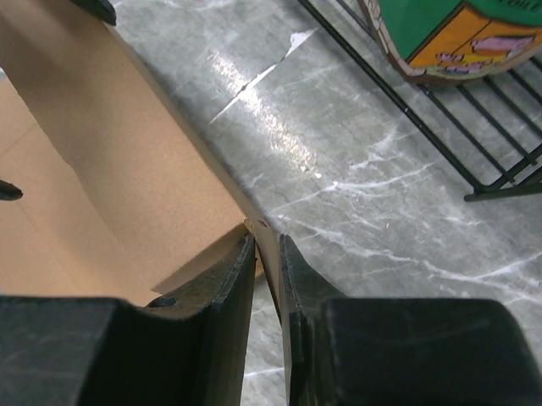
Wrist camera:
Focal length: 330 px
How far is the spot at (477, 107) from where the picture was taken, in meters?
Roughly 0.206 meters
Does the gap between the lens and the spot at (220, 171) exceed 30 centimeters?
No
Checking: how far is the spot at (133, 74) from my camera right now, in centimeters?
Roughly 14.6 centimeters
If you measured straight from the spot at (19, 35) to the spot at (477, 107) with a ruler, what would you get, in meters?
Roughly 0.249 meters
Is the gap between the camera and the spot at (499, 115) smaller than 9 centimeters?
No
